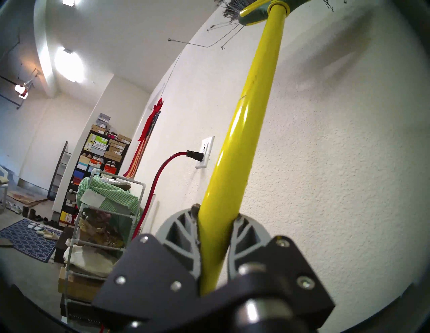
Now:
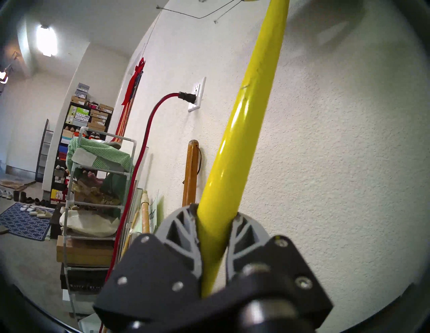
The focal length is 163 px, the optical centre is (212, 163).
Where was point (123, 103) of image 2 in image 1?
[139, 139]
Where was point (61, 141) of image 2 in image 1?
[77, 166]
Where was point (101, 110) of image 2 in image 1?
[119, 141]
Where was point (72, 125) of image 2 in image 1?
[90, 152]
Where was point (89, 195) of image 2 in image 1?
[94, 235]
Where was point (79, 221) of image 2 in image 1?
[82, 258]
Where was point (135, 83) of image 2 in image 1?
[153, 121]
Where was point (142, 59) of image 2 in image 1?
[161, 99]
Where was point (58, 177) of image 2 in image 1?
[69, 200]
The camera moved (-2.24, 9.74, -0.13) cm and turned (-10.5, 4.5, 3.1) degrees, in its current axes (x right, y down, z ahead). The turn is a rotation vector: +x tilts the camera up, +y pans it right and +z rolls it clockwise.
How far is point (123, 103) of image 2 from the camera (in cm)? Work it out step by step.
Same point in image 1: (139, 139)
Lens distortion: too large to triangulate
Estimated depth ≈ 157.5 cm
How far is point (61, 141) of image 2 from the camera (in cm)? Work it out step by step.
Same point in image 1: (77, 166)
Lens distortion: too large to triangulate
Estimated depth ≈ 231.8 cm
